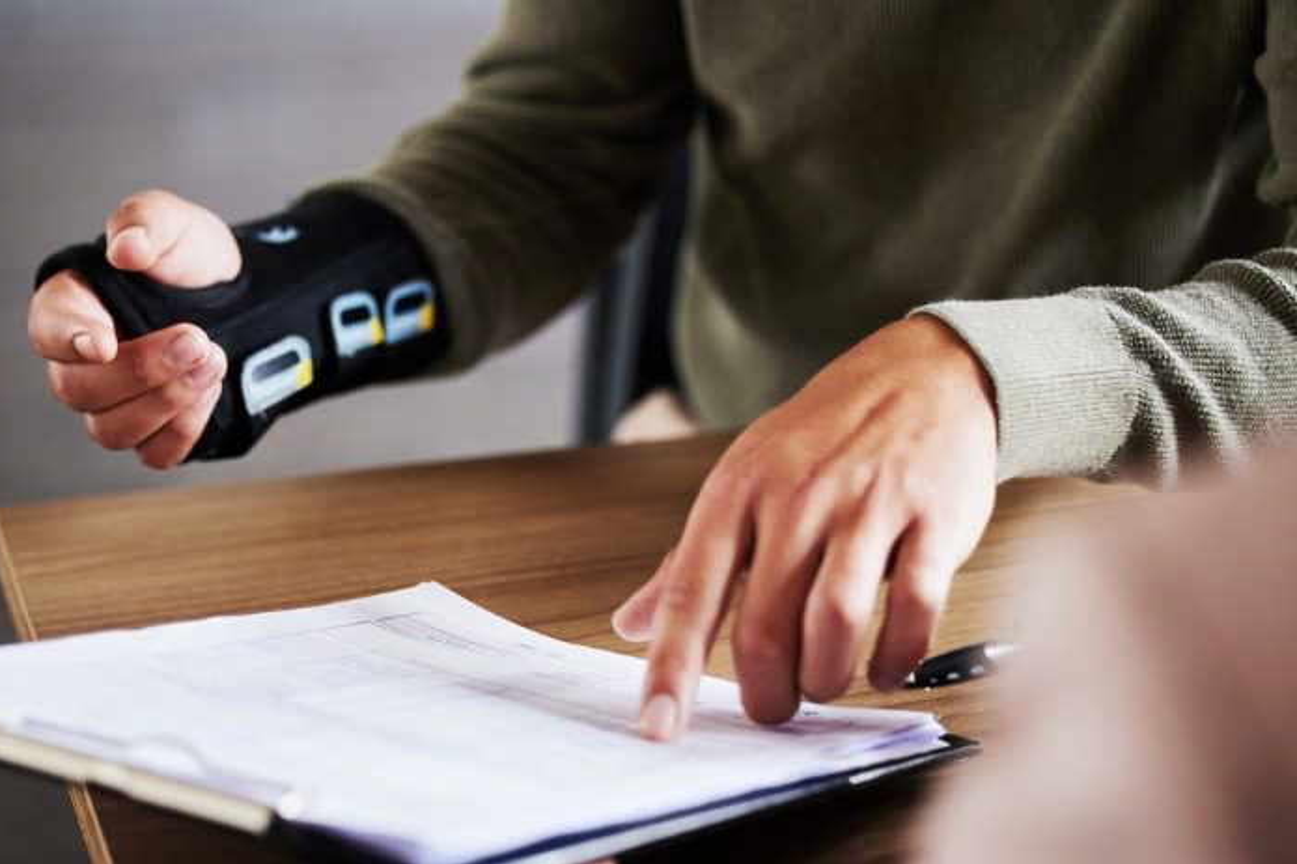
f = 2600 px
- Distance (the printed form at (392, 719), the black pen at (960, 665)) (cm): 24.4
- the printed form at (392, 719) distance to camera (cm): 83.7
- measured depth of the black pen at (960, 665) (cm): 97.1
- the black pen at (960, 665) aperture needed (cm): 1.2
